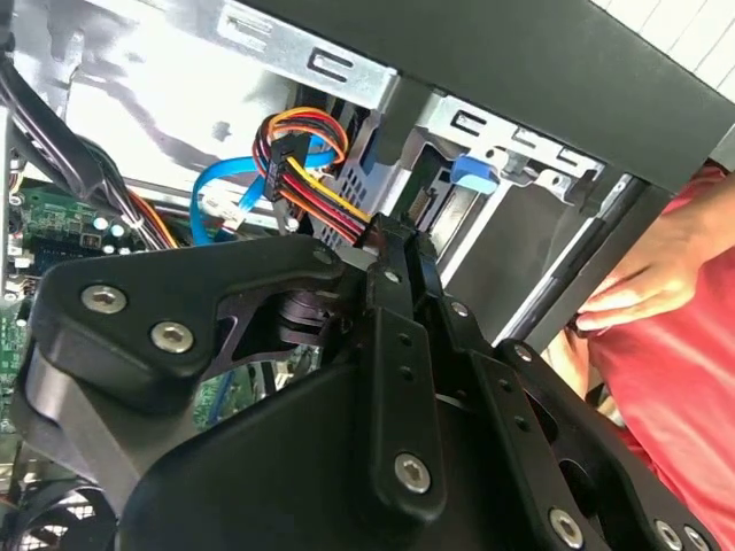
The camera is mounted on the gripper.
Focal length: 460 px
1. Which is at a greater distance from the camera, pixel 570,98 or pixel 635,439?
Pixel 635,439.
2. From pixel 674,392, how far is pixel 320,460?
71.0 cm.
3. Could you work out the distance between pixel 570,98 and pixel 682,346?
62.0 cm.
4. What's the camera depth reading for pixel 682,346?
61.4 cm.
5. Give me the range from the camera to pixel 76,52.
18.9 cm.
